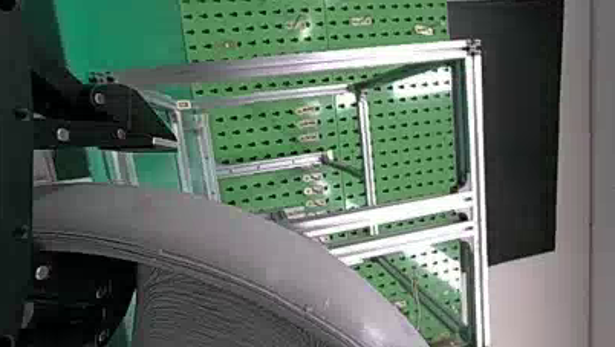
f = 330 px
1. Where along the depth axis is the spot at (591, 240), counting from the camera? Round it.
169 cm
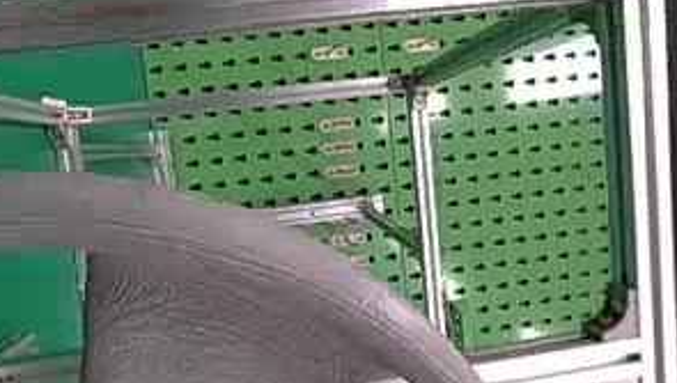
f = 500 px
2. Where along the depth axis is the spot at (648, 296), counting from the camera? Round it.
25 cm
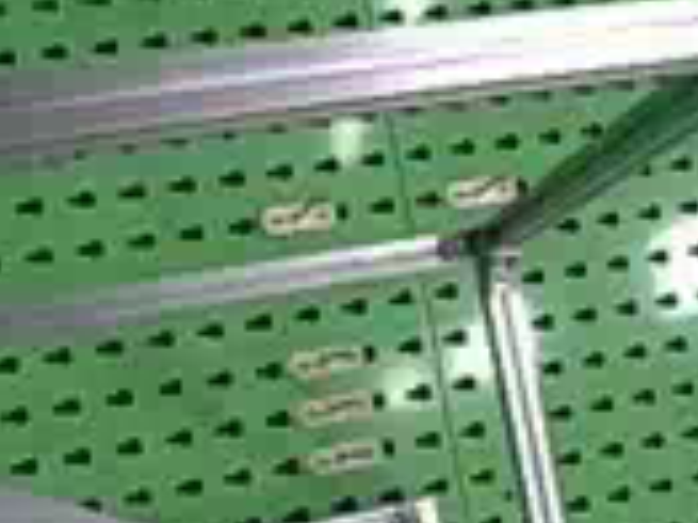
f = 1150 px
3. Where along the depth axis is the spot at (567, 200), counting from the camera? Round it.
61 cm
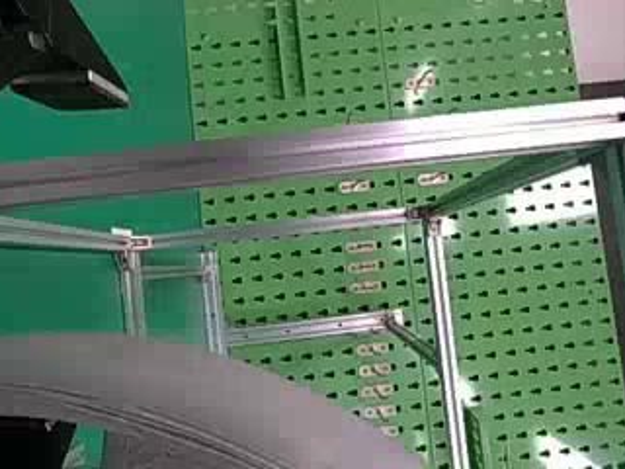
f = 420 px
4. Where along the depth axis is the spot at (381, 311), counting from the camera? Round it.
99 cm
